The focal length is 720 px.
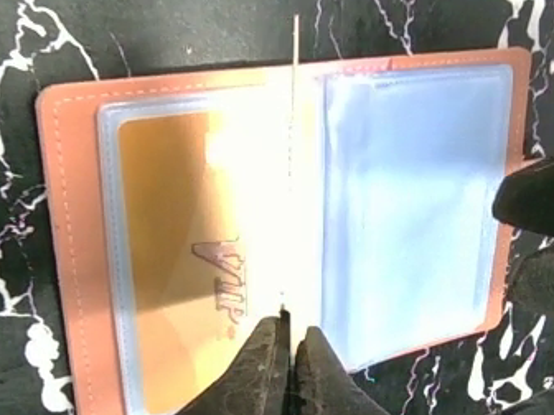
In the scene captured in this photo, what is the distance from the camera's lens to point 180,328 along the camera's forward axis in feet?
0.650

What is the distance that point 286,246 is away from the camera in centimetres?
21.1

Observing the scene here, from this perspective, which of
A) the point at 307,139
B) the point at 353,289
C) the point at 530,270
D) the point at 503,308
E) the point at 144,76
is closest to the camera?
the point at 530,270

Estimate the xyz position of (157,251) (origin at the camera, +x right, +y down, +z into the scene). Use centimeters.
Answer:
(-3.1, 1.2, 18.6)

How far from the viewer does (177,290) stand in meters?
0.194

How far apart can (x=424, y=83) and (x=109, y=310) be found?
0.113m

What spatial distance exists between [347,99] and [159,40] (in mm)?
57

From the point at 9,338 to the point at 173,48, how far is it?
85 millimetres

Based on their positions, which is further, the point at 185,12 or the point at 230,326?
the point at 230,326

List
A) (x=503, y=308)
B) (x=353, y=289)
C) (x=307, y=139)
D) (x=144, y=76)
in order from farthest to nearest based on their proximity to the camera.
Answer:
(x=503, y=308), (x=353, y=289), (x=307, y=139), (x=144, y=76)

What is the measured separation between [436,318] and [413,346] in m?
0.013

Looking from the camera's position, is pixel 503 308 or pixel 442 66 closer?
pixel 442 66

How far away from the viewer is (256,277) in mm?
208

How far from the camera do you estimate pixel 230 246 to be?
0.653 ft

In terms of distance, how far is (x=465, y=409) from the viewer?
0.941 feet

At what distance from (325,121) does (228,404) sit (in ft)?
0.407

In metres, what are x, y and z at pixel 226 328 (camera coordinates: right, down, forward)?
(-0.014, 0.035, 0.206)

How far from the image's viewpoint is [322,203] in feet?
0.697

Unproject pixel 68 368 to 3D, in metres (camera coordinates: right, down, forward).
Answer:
(-0.057, 0.044, 0.195)

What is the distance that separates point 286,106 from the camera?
0.200m

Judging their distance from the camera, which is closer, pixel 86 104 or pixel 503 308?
pixel 86 104

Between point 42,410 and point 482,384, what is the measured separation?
0.579ft

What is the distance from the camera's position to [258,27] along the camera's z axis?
19.2 centimetres
